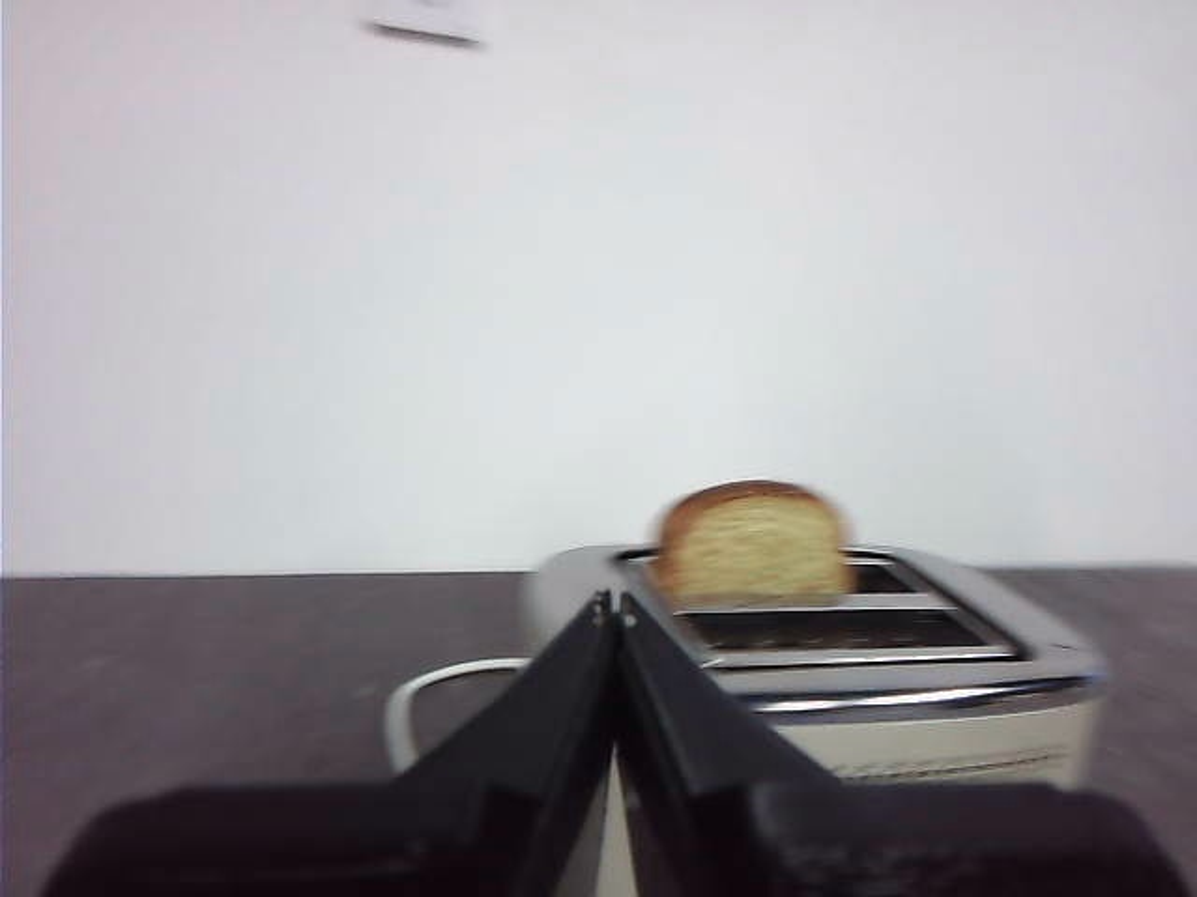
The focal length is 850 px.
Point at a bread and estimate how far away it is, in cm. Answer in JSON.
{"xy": [754, 541], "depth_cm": 41.4}
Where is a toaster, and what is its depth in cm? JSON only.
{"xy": [921, 677], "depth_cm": 34.3}
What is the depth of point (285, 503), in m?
0.751
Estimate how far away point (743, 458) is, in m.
0.862
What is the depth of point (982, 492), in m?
0.953
